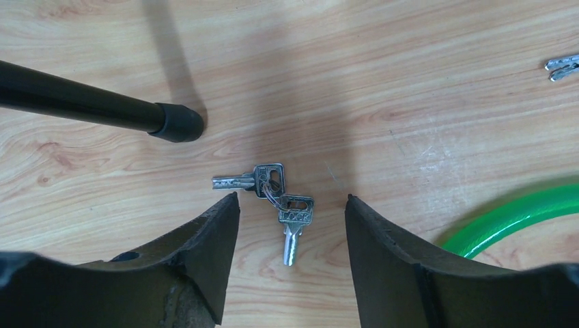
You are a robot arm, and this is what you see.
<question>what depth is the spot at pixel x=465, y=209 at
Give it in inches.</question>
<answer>5.7 inches.</answer>
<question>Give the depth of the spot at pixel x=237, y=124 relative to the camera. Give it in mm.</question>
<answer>154 millimeters.</answer>
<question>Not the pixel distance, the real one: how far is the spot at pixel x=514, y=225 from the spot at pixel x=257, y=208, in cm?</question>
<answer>12.4 centimeters.</answer>
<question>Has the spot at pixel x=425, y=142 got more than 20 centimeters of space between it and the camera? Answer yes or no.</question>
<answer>No.</answer>
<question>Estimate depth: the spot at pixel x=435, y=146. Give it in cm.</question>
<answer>14.2 centimeters.</answer>
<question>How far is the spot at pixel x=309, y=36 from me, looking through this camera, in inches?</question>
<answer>5.5 inches.</answer>
